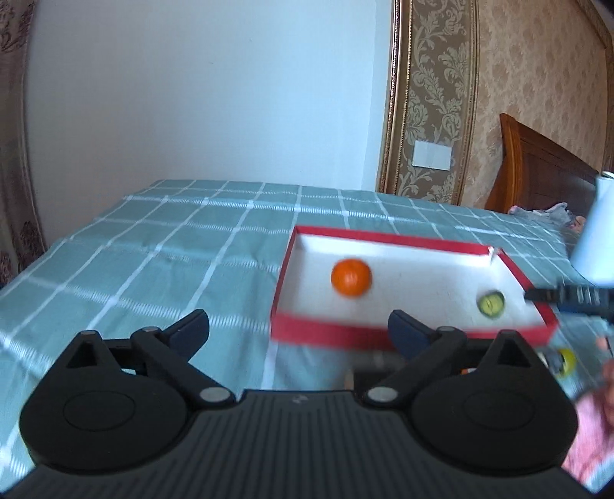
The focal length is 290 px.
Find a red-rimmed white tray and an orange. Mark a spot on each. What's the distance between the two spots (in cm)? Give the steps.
Red-rimmed white tray: pixel (330, 334), depth ≈ 22.1 cm
Orange: pixel (350, 276), depth ≈ 28.2 cm
Difference across the image ≈ 4.7 cm
Depth difference = 28.2 - 22.1 = 6.1 cm
Distance = √(difference across the image² + depth difference²) = √(4.7² + 6.1²) = 7.7 cm
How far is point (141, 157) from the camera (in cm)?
78.2
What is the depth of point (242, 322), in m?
0.254
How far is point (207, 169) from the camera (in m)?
0.847
